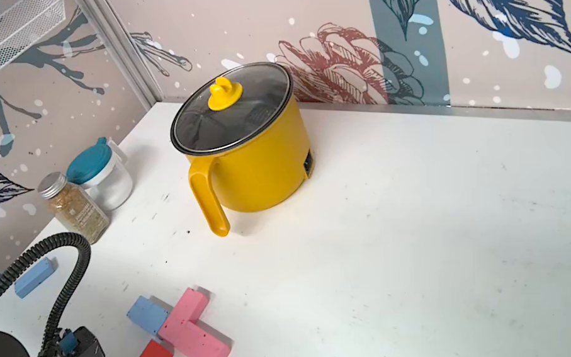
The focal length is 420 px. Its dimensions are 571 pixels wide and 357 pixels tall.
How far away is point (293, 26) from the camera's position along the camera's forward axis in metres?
0.65

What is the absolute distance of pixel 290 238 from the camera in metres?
0.53

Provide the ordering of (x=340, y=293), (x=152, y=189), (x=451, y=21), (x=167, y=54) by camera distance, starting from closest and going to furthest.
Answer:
(x=340, y=293) → (x=451, y=21) → (x=152, y=189) → (x=167, y=54)

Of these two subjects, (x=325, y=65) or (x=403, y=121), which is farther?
(x=325, y=65)

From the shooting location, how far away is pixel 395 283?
44.7 cm

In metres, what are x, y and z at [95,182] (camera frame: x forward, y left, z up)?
(0.648, 0.306, -0.006)

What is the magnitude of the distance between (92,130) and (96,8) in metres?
0.23

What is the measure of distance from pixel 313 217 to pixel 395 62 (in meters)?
0.24

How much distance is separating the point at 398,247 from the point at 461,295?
0.08 meters

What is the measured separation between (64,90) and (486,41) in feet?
2.40

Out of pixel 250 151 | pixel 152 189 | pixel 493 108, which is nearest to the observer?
pixel 250 151

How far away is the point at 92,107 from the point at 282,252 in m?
0.57

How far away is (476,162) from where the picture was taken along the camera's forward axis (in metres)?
0.51

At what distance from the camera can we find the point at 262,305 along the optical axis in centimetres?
48.0

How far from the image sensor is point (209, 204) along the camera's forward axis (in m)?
0.50

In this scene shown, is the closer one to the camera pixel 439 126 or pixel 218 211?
pixel 218 211

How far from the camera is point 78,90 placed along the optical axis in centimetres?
82.1

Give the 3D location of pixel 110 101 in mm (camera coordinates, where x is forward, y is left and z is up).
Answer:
(886, 386, 159)

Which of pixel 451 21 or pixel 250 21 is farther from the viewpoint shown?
pixel 250 21

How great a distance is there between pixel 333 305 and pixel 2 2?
2.225 ft

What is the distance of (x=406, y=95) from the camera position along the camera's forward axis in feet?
2.11

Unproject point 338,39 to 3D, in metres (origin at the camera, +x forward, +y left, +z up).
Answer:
(0.632, -0.075, 0.192)

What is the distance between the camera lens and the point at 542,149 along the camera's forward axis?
0.49 metres
